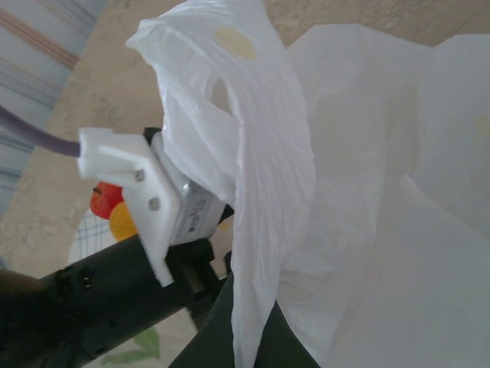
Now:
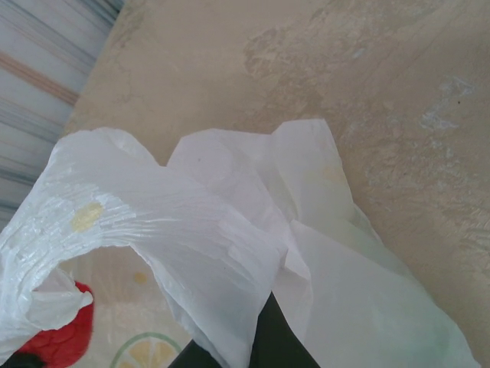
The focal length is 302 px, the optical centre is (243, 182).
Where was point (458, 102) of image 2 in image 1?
out of view
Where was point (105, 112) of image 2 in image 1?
[107, 76]
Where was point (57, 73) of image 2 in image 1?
[54, 32]
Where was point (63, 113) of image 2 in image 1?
[60, 76]
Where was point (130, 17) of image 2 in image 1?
out of view
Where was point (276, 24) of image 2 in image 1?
out of view
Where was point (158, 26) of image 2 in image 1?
out of view
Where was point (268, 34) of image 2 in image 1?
out of view
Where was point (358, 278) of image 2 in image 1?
[382, 260]
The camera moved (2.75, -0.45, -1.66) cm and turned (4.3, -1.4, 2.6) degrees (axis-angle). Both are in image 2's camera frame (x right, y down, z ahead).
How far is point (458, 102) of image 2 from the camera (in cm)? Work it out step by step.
Same point in image 1: out of view, so can't triangulate
Estimated depth ≈ 28.2 cm
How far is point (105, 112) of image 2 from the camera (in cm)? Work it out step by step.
Same point in image 1: (107, 76)
Lens distortion: small
Corrected for the turn = (107, 76) rotated by (-4.3, 1.4, -2.6) degrees = (115, 108)
Parallax in x = 115 - 105 = 10 px
Pixels from centre = 115 - 243 = -128 px
Depth = (focal length · move right - pixels from centre · move ahead) / parallax = (302 · 2.75 - (-128) · (-1.66)) / 10 = (830.5 - 212.48) / 10 = 618.02 / 10 = 61.8 cm
